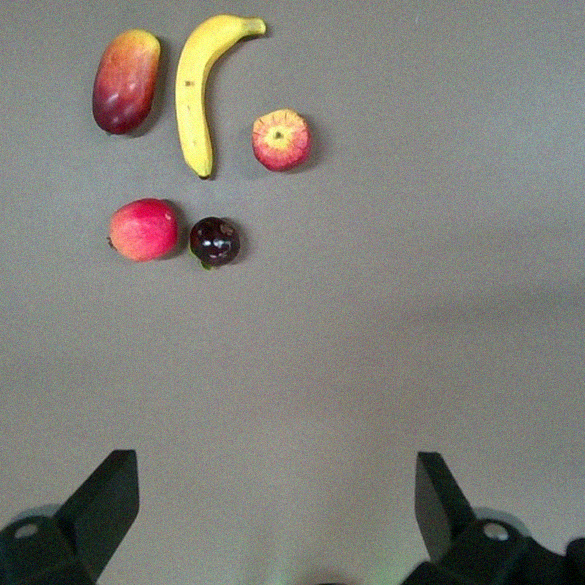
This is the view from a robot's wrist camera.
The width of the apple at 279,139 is 2.6 in.
